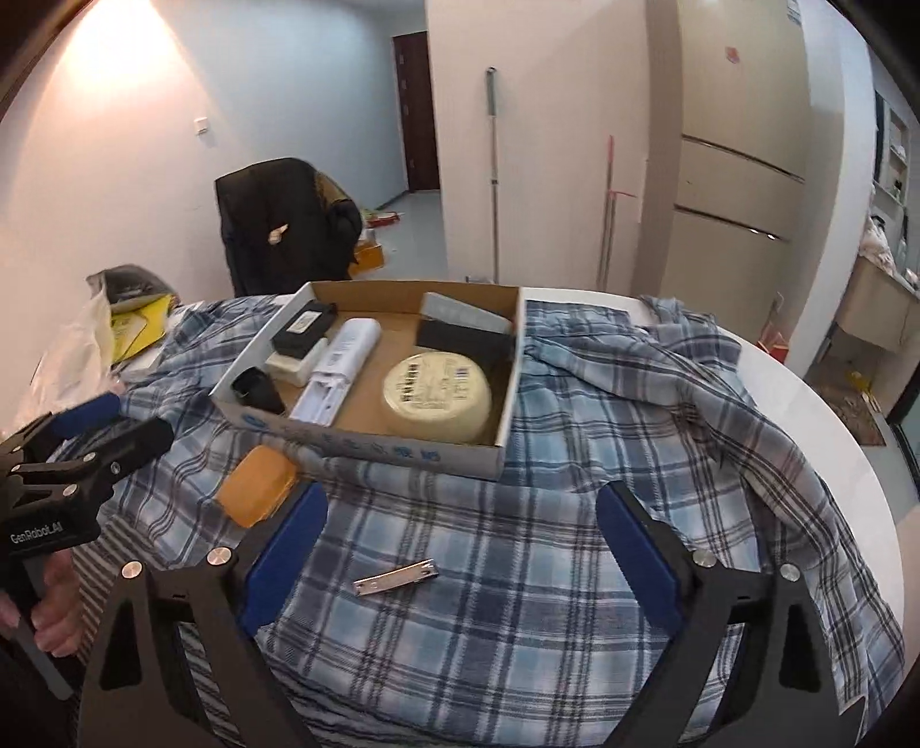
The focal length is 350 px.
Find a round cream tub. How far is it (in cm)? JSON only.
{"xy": [436, 399], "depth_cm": 21.5}
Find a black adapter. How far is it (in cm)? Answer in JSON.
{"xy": [304, 328], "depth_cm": 29.7}
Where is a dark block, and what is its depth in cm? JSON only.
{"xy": [466, 337], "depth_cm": 24.4}
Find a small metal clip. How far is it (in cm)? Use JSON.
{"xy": [396, 577], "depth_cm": 17.3}
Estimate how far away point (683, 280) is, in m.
1.033
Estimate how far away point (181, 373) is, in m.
0.305
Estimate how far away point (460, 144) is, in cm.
131.1
